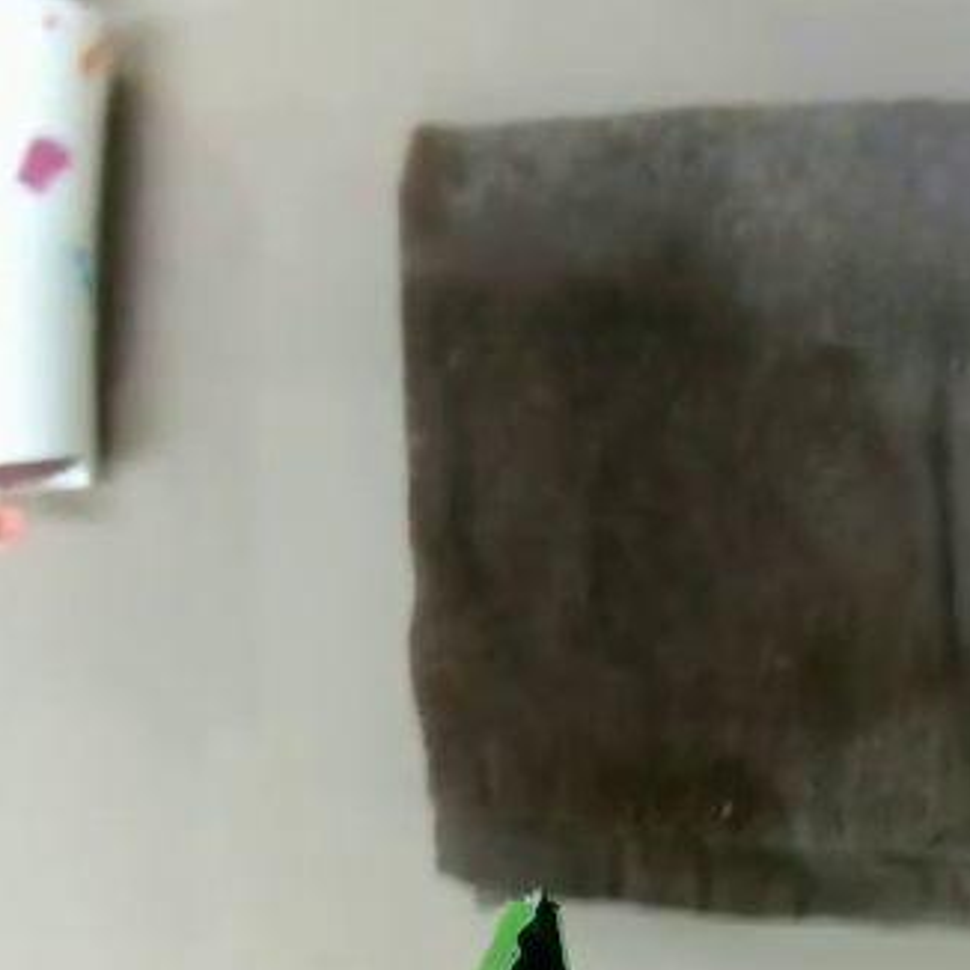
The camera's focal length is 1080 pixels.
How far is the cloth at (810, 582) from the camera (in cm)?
20.7
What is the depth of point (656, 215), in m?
0.196
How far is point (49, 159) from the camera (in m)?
0.192
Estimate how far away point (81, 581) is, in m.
0.246
